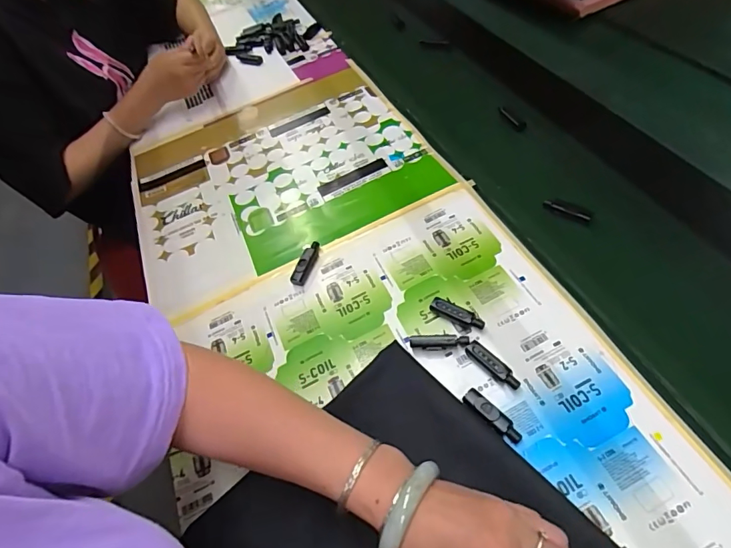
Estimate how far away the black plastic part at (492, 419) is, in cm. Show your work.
Endpoints: (466, 392), (521, 440)
Real size ≈ 6.2 cm
Apparent size = sqrt((521 - 466)^2 + (440 - 392)^2) = 73 px
Focal length ≈ 460 px
Depth = focal length * real size / apparent size = 460 * 6.2 / 73 = 39.1 cm
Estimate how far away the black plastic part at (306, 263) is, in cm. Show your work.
Endpoints: (317, 241), (294, 285)
Real size ≈ 5.7 cm
Apparent size = sqrt((317 - 294)^2 + (285 - 241)^2) = 50 px
Depth = focal length * real size / apparent size = 460 * 5.7 / 50 = 52.4 cm
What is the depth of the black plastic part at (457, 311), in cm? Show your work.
Endpoints: (430, 303), (484, 327)
Real size ≈ 5.8 cm
Apparent size = sqrt((484 - 430)^2 + (327 - 303)^2) = 59 px
Depth = focal length * real size / apparent size = 460 * 5.8 / 59 = 45.2 cm
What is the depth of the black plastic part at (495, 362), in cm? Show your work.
Endpoints: (467, 344), (519, 388)
Real size ≈ 6.2 cm
Apparent size = sqrt((519 - 467)^2 + (388 - 344)^2) = 68 px
Depth = focal length * real size / apparent size = 460 * 6.2 / 68 = 41.9 cm
